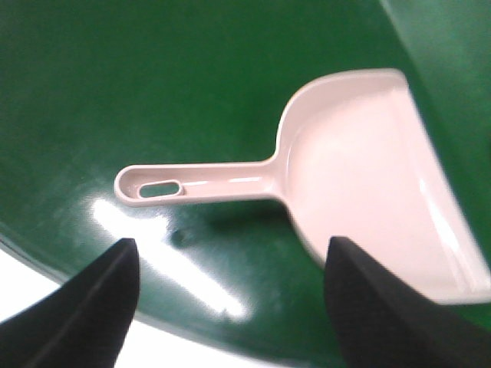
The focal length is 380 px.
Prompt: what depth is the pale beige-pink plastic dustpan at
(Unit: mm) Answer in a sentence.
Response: The camera sees the pale beige-pink plastic dustpan at a depth of 371 mm.

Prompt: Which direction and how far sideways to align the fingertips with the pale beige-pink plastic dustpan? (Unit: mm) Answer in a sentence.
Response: The off-center distance of the pale beige-pink plastic dustpan from the gripper centerline is 120 mm right.

